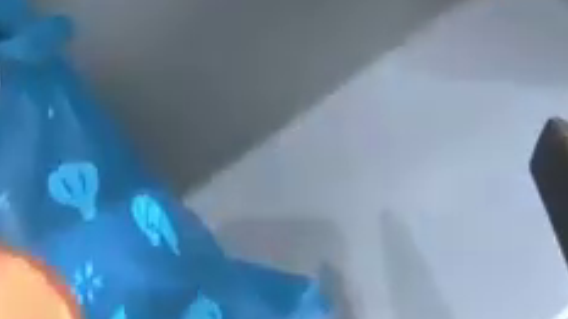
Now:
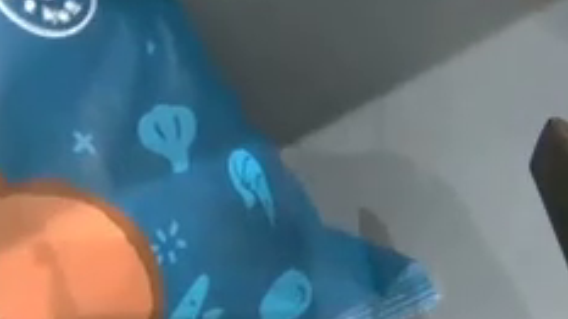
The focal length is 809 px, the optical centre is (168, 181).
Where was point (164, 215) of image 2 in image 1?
[79, 259]
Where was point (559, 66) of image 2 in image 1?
[417, 96]
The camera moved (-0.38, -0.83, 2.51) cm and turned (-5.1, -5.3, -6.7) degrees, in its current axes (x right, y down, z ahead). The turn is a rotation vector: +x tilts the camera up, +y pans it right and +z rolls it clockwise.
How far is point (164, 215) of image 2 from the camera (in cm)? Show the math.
Same point in image 1: (79, 259)
Lens distortion: small
Without the rotation = (79, 259) rotated by (5.1, 5.3, 6.7) degrees = (150, 180)
Disparity in y = 180 − 215 = -35 px
Pixels from centre = 180 − 181 = -1 px
Depth = (focal length × move down − pixels from centre × move ahead) ÷ disparity = (809 × (-0.83) − (-1) × 2.51) ÷ (-35) = (-671.47 − (-2.51)) ÷ (-35) = -668.96 ÷ (-35) = 19.1 cm
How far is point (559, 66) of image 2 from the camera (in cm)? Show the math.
Same point in image 1: (417, 96)
Lens distortion: small
Without the rotation = (417, 96) rotated by (5.1, 5.3, 6.7) degrees = (518, 54)
Disparity in x = 518 − 559 = -41 px
Pixels from centre = 518 − 168 = 350 px
Depth = (focal length × move right − pixels from centre × move ahead) ÷ disparity = (809 × (-0.38) − 350 × 2.51) ÷ (-41) = (-307.42 − 878.5) ÷ (-41) = -1185.92 ÷ (-41) = 28.9 cm
